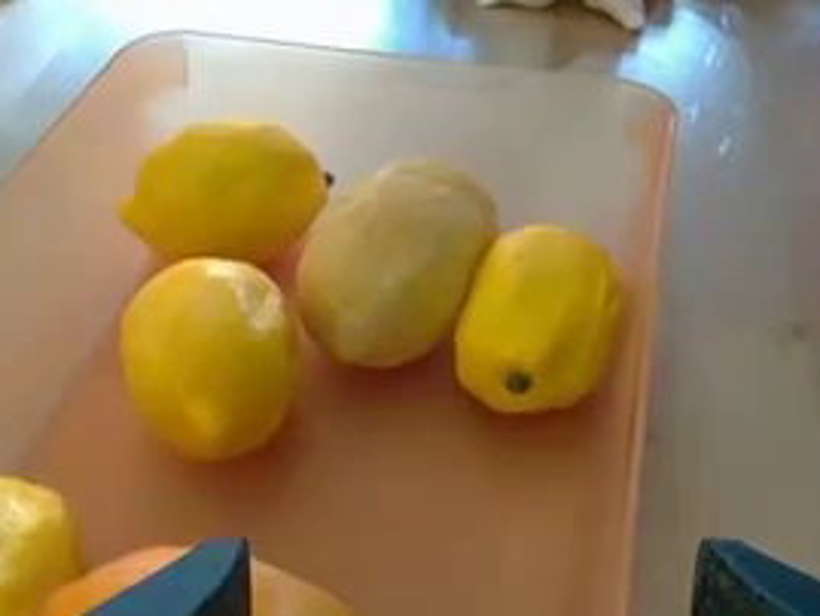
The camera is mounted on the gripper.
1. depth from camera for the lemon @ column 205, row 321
Around 26.8 centimeters.
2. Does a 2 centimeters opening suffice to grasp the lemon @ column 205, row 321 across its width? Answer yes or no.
No.
